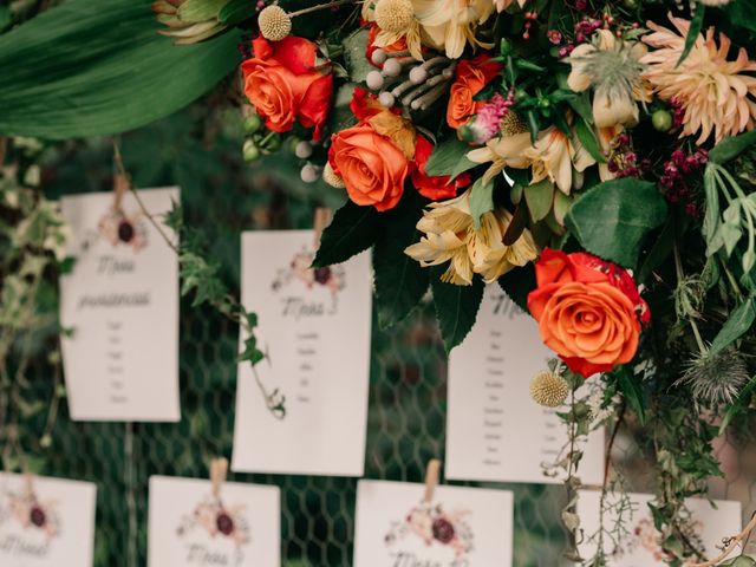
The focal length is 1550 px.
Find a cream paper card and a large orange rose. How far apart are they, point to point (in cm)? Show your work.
Cream paper card: pixel (305, 358), depth ≈ 120.5 cm
Large orange rose: pixel (586, 311), depth ≈ 87.8 cm
Offset across the image ≈ 17.9 cm
Depth offset = 120.5 − 87.8 = 32.7 cm
Total distance = √(offset across the image² + depth offset²) = √(17.9² + 32.7²) = 37.3 cm
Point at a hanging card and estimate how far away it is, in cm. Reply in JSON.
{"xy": [119, 310], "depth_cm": 130.6}
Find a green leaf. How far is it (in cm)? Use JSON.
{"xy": [397, 264], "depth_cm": 102.8}
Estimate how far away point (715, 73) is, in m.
0.885
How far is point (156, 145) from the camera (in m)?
1.275
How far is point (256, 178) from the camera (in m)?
1.236
